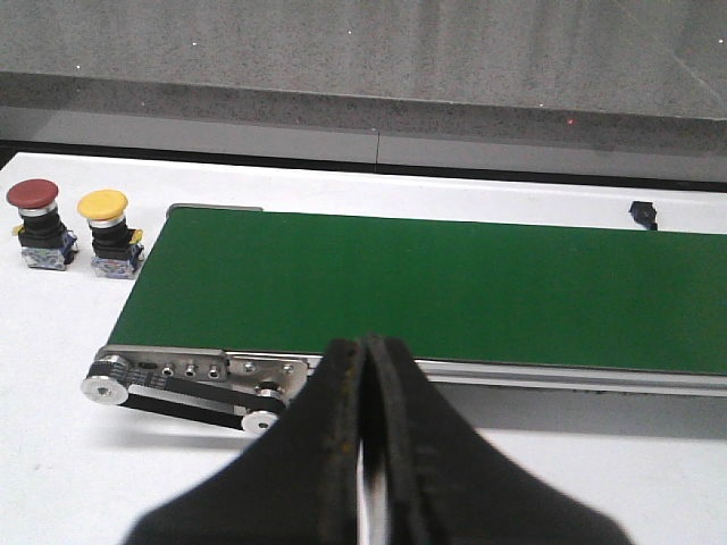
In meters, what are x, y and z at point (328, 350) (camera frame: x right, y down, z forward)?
(-0.007, 0.021, 0.112)

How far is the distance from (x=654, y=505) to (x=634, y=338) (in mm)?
107

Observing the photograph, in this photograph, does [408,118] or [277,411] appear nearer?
[277,411]

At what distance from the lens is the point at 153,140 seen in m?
0.65

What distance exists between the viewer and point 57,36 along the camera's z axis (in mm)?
659

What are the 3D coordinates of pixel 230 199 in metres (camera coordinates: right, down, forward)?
(-0.145, -0.052, 0.603)

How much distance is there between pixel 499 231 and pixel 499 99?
7.90 inches

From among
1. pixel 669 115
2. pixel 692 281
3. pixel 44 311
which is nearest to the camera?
pixel 692 281

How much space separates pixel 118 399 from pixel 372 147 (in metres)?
0.40

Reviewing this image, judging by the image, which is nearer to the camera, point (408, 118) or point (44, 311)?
point (44, 311)

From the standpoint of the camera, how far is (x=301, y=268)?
421mm

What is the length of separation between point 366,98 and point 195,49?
22.9 centimetres

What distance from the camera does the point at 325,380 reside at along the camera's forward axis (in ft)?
0.32

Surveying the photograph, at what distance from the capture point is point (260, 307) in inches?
15.27

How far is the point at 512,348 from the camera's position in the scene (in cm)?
37.0

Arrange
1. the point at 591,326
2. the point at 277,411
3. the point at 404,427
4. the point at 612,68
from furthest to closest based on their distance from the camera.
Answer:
the point at 612,68 > the point at 591,326 > the point at 277,411 > the point at 404,427

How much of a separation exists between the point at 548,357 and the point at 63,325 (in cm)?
37.5

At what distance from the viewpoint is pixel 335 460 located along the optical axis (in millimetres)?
72

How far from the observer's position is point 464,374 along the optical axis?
0.36 metres

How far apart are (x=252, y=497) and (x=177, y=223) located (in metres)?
0.42

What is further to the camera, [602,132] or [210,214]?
[602,132]

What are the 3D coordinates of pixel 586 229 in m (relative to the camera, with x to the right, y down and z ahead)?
(0.187, -0.015, 0.472)

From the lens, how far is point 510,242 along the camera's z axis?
0.46m
